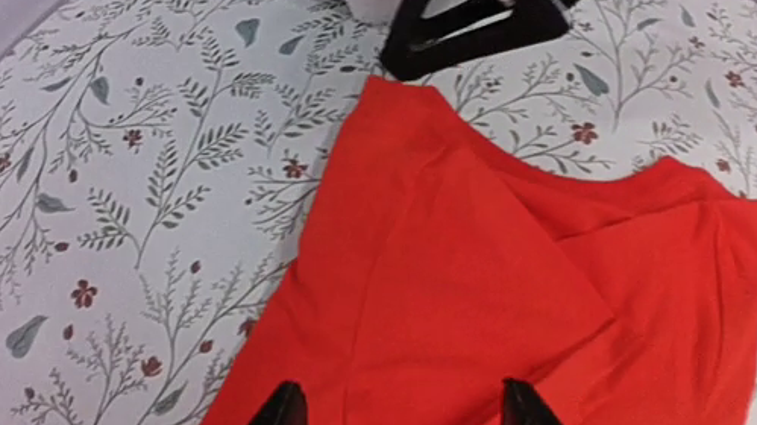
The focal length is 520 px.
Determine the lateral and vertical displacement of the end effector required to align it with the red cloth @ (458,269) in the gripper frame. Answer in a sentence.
You'd move 2.7 centimetres to the right and 7.9 centimetres down.
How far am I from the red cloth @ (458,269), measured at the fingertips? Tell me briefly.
Around 16.1 centimetres, I'd say.
